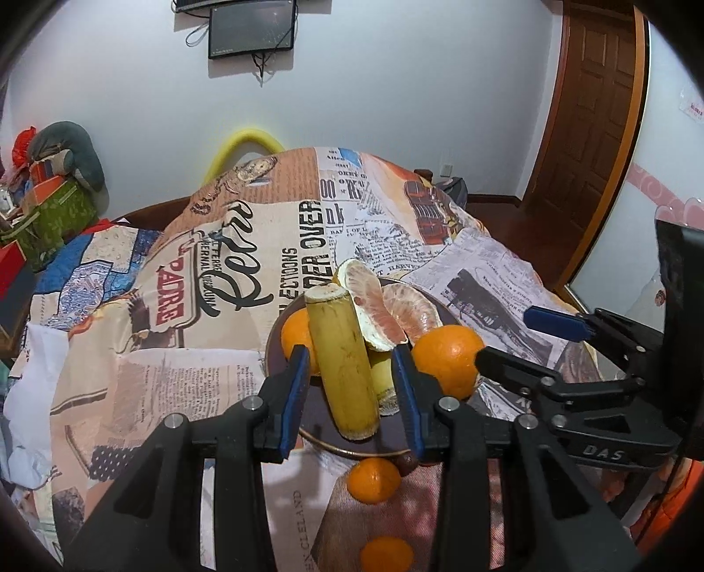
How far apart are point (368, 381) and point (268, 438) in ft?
0.397

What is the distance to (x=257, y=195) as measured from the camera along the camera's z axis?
48.1 cm

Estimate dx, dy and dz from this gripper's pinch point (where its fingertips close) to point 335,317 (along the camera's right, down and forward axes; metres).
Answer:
(-0.011, -0.013, 0.041)

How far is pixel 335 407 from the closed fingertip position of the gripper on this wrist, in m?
0.068

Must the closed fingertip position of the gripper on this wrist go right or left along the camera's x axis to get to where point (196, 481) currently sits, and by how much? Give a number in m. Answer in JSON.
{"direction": "left", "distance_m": 0.041}

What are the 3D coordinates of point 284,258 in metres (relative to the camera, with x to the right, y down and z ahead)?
(-0.101, -0.037, 0.392)

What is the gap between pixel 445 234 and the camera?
1.442 ft

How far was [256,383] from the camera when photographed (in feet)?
0.705

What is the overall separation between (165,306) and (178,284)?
0.040 metres

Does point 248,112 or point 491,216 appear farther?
point 491,216

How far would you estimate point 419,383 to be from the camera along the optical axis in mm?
88

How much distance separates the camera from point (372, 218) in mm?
486

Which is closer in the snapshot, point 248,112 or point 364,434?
point 364,434

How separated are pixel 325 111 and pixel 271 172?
3.094 ft

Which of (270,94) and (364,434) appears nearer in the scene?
(364,434)

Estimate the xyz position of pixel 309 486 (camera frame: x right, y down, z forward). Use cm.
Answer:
(-3.2, 14.9, 15.6)

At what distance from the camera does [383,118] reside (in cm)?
130.3

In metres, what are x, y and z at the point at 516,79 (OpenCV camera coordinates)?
(1.156, -1.445, 1.226)

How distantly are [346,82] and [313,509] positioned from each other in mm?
1528

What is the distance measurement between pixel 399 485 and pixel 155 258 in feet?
1.757

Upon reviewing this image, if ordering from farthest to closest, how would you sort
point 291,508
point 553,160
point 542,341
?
point 553,160 > point 542,341 > point 291,508

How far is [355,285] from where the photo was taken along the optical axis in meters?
0.237

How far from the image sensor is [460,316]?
291mm

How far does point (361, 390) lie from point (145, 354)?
0.721 ft

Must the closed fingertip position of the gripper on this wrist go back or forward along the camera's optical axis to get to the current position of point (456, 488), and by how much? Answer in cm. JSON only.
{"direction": "back", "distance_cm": 8.5}

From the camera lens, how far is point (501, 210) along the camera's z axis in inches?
76.31

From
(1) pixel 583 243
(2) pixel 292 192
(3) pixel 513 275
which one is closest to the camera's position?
(3) pixel 513 275
